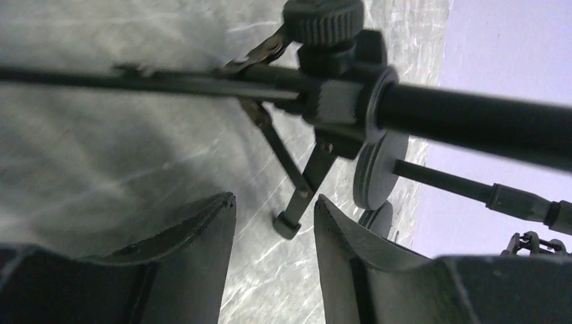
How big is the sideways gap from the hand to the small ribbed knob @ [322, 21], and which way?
16 millimetres to the right
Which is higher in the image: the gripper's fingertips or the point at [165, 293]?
the gripper's fingertips
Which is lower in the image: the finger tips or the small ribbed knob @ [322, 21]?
the finger tips
